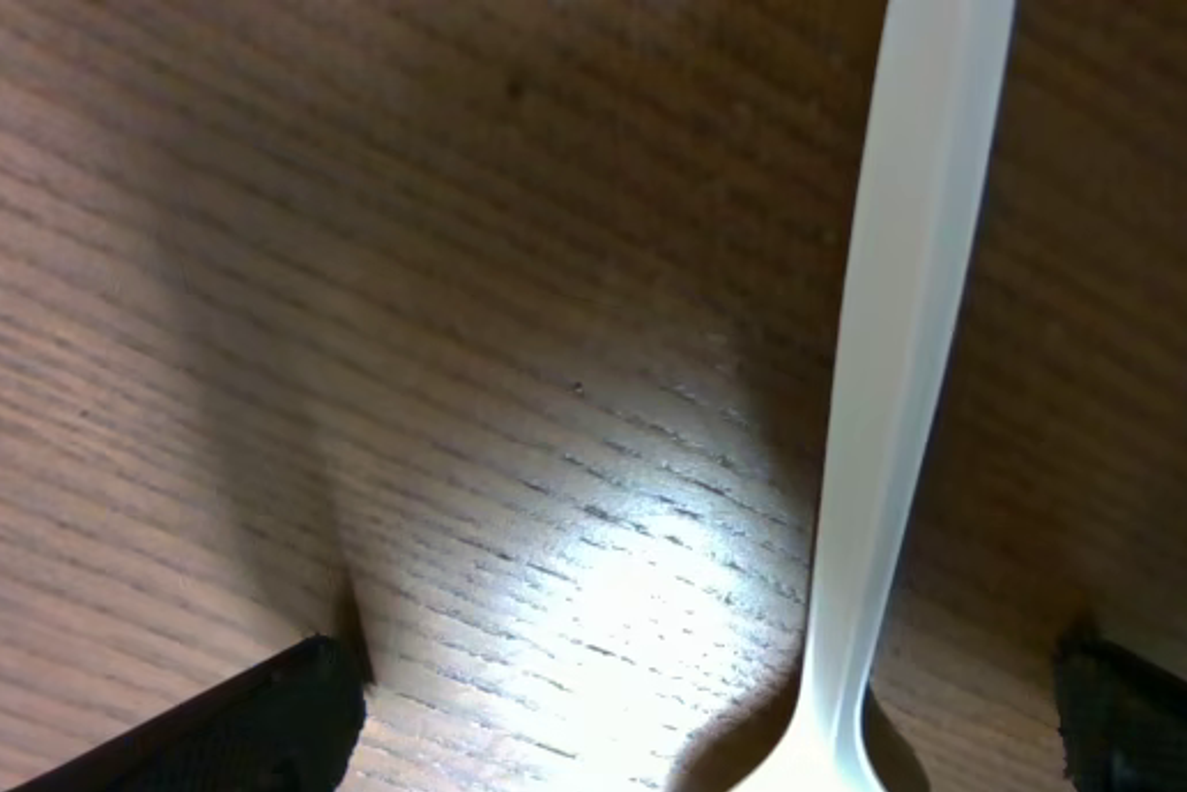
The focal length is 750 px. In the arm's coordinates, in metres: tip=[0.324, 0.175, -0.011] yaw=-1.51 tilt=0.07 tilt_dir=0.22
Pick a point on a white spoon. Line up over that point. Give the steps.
White spoon: at (815, 786)
Spot straight below the gripper: (693, 675)
Gap right in the picture ≈ 0.017 m
Gap up in the picture ≈ -0.015 m
Picture right, in the arm's axes = (cos(yaw), sin(yaw)) = (cos(-1.51), sin(-1.51)) = (0.061, -0.998)
Picture up, in the arm's axes = (-sin(yaw), cos(yaw)) = (0.998, 0.061)
Move = gap right × picture right + gap up × picture up = 0.017 × (0.061, -0.998) + (-0.015) × (0.998, 0.061) = (-0.014, -0.018) m
Target = tip + move = (0.324, 0.175) + (-0.014, -0.018) = (0.310, 0.157) m
Length of the move = √((-0.014)² + (-0.018)²) = 0.023 m
Lined up to begin with (within 0.02 m)? 0.023 ≥ 0.02, so no
